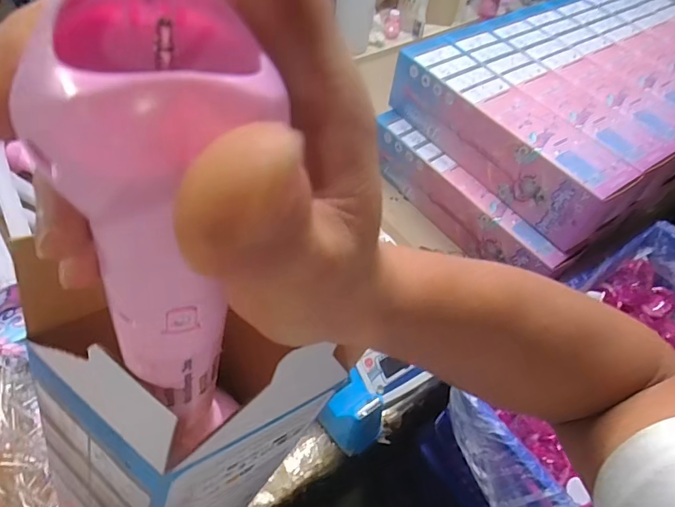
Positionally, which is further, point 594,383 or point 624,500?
point 594,383

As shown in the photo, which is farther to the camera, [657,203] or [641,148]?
[657,203]

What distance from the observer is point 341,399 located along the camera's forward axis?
57.6cm

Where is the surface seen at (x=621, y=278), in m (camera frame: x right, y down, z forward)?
(0.481, 0.043, 0.778)

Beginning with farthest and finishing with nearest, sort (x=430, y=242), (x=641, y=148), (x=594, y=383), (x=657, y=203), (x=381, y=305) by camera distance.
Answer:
(x=657, y=203), (x=430, y=242), (x=641, y=148), (x=594, y=383), (x=381, y=305)

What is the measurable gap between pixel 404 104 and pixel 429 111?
0.071 meters

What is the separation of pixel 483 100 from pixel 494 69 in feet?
0.344

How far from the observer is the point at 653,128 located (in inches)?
27.68

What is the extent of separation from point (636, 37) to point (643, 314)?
542mm

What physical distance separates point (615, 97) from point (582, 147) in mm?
166

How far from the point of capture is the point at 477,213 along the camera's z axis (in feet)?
2.464

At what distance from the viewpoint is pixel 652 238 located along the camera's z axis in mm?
764

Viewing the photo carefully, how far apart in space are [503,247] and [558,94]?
263 millimetres

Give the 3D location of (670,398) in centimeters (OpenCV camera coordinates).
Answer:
(16.8, 7.3, 23.2)

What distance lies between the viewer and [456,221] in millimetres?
803

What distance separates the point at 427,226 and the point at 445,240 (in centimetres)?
4.1

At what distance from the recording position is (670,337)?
29.75 inches

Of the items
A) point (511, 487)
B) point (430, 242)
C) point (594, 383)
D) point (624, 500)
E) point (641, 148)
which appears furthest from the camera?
point (430, 242)

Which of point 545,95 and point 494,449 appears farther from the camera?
point 545,95

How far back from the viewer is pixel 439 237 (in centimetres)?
83.4

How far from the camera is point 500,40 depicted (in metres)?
0.843

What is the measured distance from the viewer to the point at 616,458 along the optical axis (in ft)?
0.700

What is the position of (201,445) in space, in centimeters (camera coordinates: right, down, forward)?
(-5.7, 8.0, 19.2)
